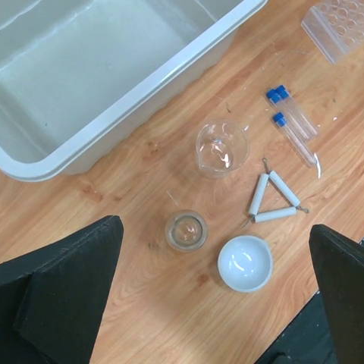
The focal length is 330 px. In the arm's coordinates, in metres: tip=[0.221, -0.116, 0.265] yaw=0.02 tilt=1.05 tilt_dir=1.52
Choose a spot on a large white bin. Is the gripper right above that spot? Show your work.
Large white bin: at (63, 68)
Going straight down, the gripper lands at: (191, 235)
Gap right in the picture ≈ -0.164 m
Gap up in the picture ≈ 0.199 m
Picture right, in the arm's axes = (cos(yaw), sin(yaw)) = (cos(0.02), sin(0.02)) = (1.000, 0.020)
Picture up, in the arm's axes = (-sin(yaw), cos(yaw)) = (-0.020, 1.000)
Move = gap right · picture right + gap up · picture up = -0.164 · (1.000, 0.020) + 0.199 · (-0.020, 1.000) = (-0.168, 0.196) m
Target = tip + move = (0.221, -0.116) + (-0.168, 0.196) = (0.053, 0.080) m
Distance to move = √((-0.168)² + 0.196²) = 0.258 m
Lined up (within 0.02 m)? 0.258 ≥ 0.02, so no
